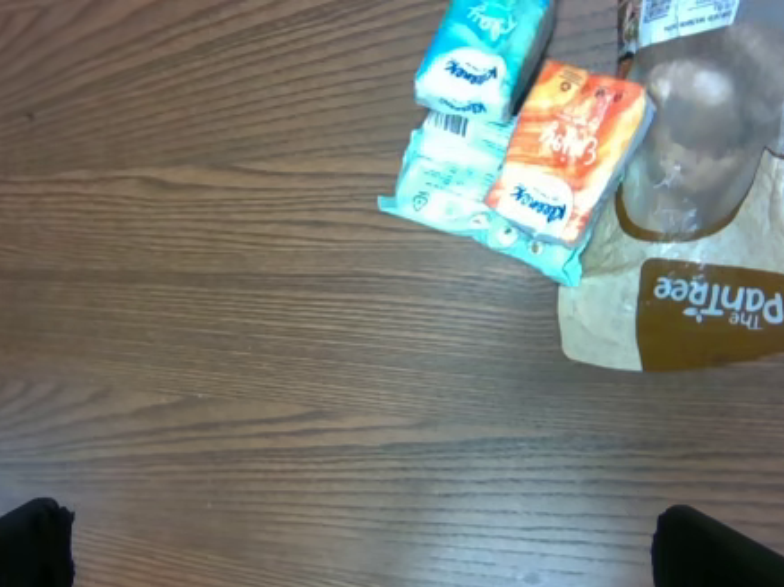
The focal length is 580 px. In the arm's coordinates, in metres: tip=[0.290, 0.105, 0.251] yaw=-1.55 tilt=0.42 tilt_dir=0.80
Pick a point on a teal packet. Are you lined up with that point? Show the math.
Teal packet: at (459, 145)
Spot straight below the gripper: (513, 323)
Gap right in the picture ≈ -0.030 m
Gap up in the picture ≈ 0.099 m
Picture right, in the arm's axes = (cos(yaw), sin(yaw)) = (cos(-1.55), sin(-1.55)) = (0.021, -1.000)
Picture up, in the arm's axes = (-sin(yaw), cos(yaw)) = (1.000, 0.021)
Move = gap right · picture right + gap up · picture up = -0.030 · (0.021, -1.000) + 0.099 · (1.000, 0.021) = (0.098, 0.032) m
Goal = tip + move = (0.290, 0.105) + (0.098, 0.032) = (0.388, 0.137) m
Length of the move = √(0.098² + 0.032²) = 0.103 m
Lined up (within 0.02 m)? 0.103 ≥ 0.02, so no
